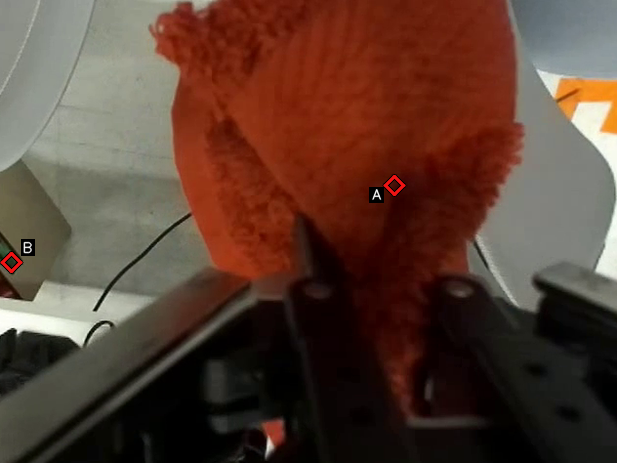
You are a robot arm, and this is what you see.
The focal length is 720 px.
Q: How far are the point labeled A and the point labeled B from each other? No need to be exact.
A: around 1.38m
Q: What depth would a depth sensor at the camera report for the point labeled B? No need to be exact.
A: around 1.39m
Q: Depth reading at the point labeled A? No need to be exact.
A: around 0.16m
